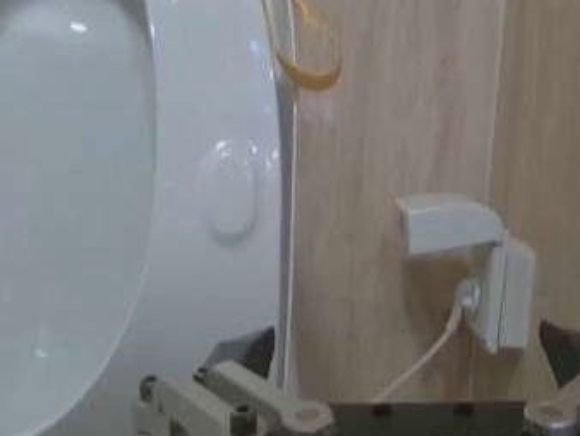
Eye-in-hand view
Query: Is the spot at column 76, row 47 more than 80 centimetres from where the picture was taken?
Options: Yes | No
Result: No
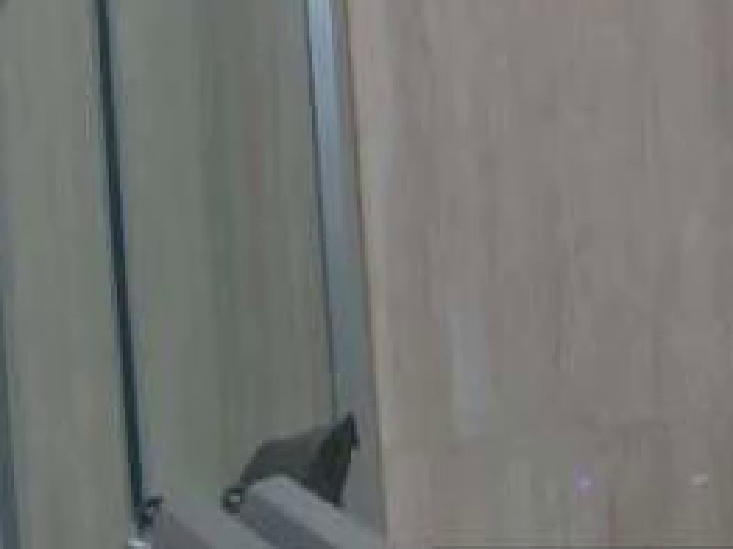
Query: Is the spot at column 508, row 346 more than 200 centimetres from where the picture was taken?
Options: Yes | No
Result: No
